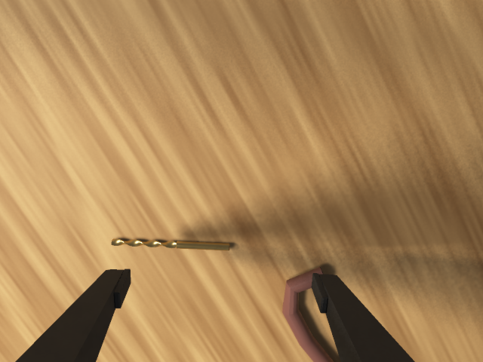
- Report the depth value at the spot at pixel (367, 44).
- 156 mm
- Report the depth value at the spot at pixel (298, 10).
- 153 mm
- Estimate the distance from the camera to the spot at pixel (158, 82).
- 160 mm
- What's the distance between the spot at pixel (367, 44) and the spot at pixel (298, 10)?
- 27 mm
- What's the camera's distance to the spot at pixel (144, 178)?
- 171 mm
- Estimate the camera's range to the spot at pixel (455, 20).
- 154 mm
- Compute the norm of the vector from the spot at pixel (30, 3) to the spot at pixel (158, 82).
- 53 mm
